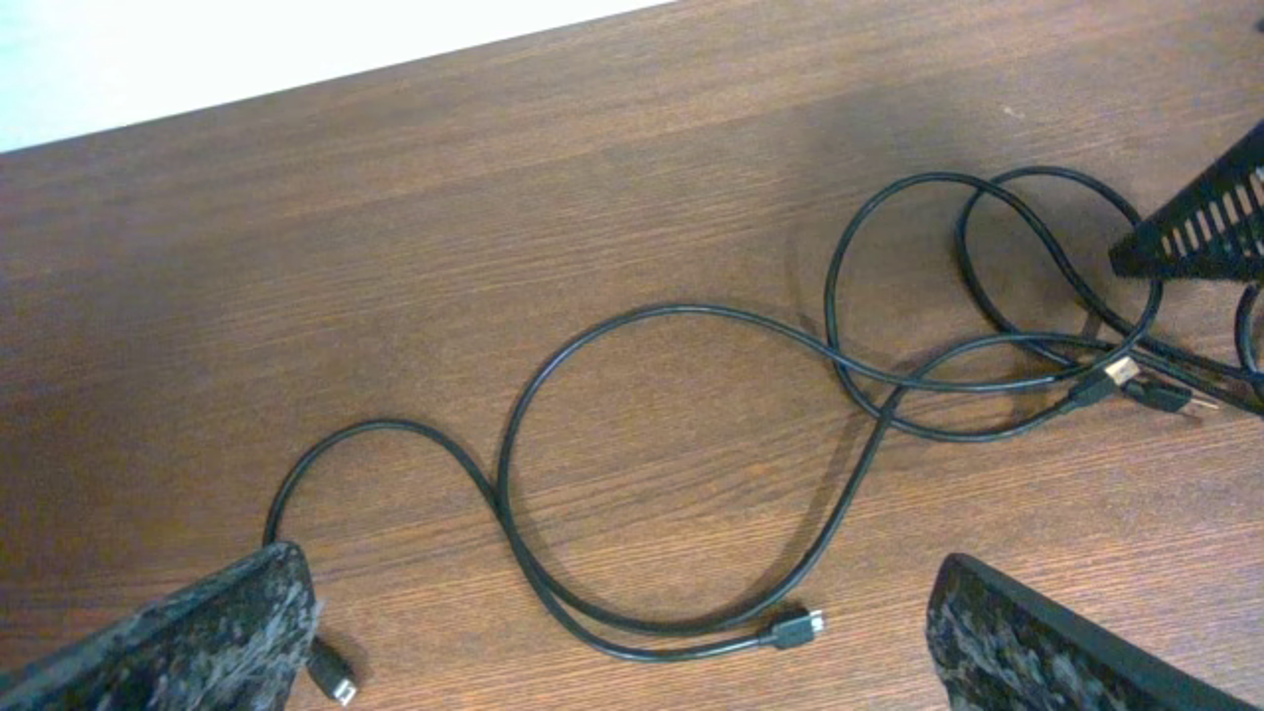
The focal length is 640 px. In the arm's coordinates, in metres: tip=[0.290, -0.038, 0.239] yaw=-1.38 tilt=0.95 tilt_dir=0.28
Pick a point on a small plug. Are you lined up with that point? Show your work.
Small plug: at (796, 629)
Going straight down, the gripper lands at: (693, 660)
Offset right in the picture ≈ 0.051 m
Offset up in the picture ≈ 0.014 m
Picture right, in the arm's axes = (cos(yaw), sin(yaw)) = (cos(-1.38), sin(-1.38)) = (0.190, -0.982)
Picture up, in the arm's axes = (-sin(yaw), cos(yaw)) = (0.982, 0.190)
Move = offset right × picture right + offset up × picture up = 0.051 × (0.190, -0.982) + 0.014 × (0.982, 0.190) = (0.023, -0.047) m
New position = tip + move = (0.290, -0.038) + (0.023, -0.047) = (0.313, -0.085) m
Distance to move = √(0.023² + (-0.047)²) = 0.052 m
Lined up (within 0.02 m)? 0.052 ≥ 0.02, so no
